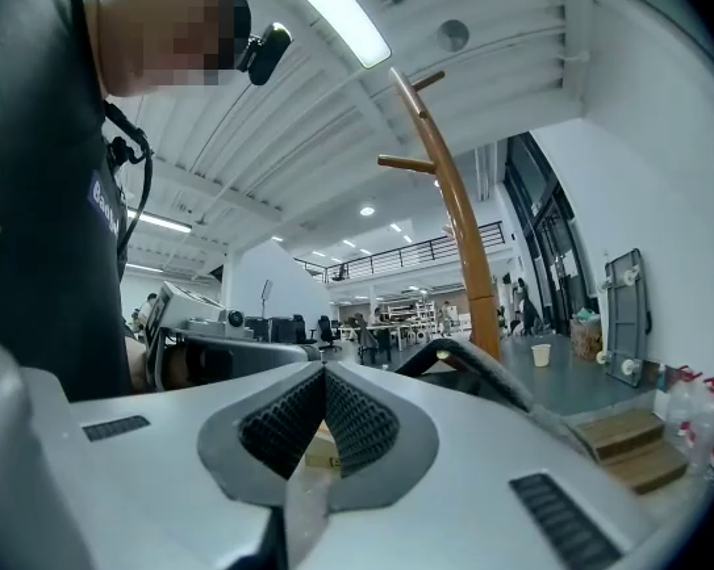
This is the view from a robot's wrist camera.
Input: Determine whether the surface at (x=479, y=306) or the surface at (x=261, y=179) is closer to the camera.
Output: the surface at (x=479, y=306)
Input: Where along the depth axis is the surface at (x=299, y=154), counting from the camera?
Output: roughly 1.80 m
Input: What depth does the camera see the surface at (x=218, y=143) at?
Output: roughly 1.41 m
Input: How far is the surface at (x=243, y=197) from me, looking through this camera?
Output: roughly 2.25 m
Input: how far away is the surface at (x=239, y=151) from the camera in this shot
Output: roughly 1.58 m
